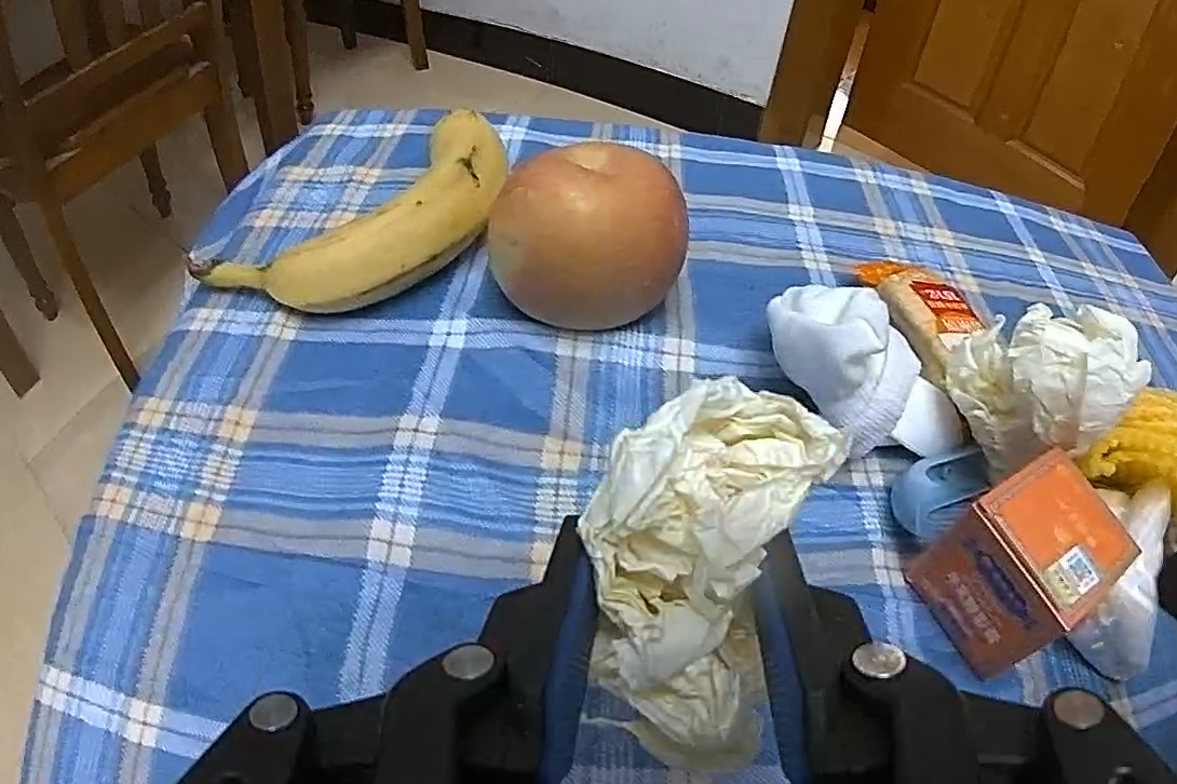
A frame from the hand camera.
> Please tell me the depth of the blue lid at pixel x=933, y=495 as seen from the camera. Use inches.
7.9
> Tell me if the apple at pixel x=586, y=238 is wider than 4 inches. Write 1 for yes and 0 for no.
0
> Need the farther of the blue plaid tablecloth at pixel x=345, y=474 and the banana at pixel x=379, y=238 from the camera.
banana
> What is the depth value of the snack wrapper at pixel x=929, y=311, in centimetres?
25.6
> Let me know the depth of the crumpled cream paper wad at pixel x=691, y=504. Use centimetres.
10.8
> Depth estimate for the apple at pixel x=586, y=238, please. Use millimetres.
204
